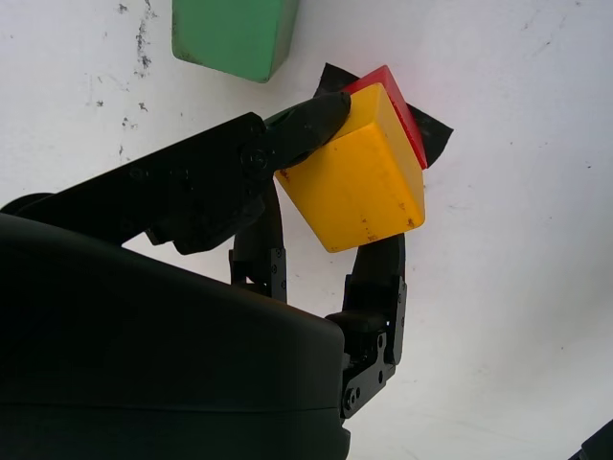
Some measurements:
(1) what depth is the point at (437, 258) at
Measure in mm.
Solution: 287 mm
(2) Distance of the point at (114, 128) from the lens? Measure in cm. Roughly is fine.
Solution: 26 cm
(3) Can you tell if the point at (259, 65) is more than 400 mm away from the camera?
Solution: nope
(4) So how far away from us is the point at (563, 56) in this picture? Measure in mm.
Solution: 194 mm
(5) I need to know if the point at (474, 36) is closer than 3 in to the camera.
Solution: nope
